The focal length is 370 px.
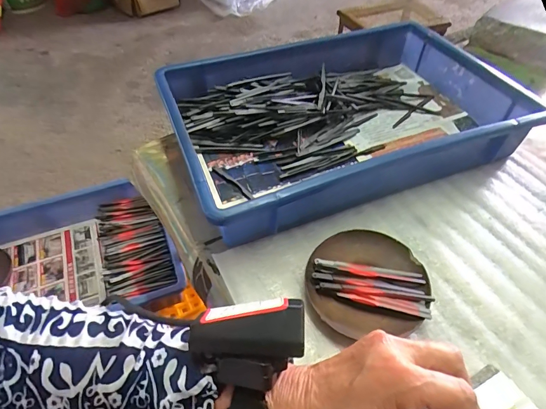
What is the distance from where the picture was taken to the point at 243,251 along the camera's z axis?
0.39 meters

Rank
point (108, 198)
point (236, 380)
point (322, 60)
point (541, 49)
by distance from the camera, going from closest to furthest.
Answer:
1. point (236, 380)
2. point (322, 60)
3. point (541, 49)
4. point (108, 198)

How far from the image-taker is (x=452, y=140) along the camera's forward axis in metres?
0.39

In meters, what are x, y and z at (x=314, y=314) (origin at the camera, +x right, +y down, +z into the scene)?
(0.039, 0.103, 0.342)

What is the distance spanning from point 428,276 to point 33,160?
4.451 feet

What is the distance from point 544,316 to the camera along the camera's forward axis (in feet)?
1.13

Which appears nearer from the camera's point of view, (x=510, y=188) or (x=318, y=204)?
(x=318, y=204)

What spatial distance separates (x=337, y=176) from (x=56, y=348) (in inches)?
10.33

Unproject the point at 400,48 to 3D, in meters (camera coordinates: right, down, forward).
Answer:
(0.216, -0.265, 0.617)

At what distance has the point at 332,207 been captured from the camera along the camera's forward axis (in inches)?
16.12

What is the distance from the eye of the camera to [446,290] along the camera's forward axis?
35.9cm

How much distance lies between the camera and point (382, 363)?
21.0 cm

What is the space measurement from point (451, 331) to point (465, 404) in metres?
0.14

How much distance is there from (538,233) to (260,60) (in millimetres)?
404

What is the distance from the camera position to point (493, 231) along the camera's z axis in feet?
1.32

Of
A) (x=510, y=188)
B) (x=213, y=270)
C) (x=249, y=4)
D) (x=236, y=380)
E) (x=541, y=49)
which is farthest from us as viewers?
(x=249, y=4)

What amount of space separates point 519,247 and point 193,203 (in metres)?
0.36

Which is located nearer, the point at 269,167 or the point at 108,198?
the point at 269,167

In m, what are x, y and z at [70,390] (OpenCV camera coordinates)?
(-0.128, 0.117, 0.236)

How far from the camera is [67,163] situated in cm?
124.7

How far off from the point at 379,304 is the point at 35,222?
695 millimetres

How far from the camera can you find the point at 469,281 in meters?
0.36

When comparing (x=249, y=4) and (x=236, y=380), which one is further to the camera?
(x=249, y=4)
